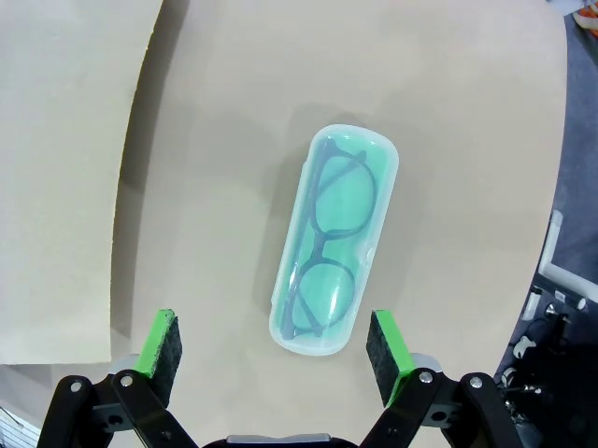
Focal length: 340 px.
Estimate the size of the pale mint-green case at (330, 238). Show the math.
Physical span ≈ 16.7 cm
Endpoints: (301, 353), (360, 127)
Span in pixels = √((360 - 301)² + (353 - 127)²) = 234 px
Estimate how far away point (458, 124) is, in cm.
23.2
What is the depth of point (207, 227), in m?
0.241
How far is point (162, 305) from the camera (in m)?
0.251
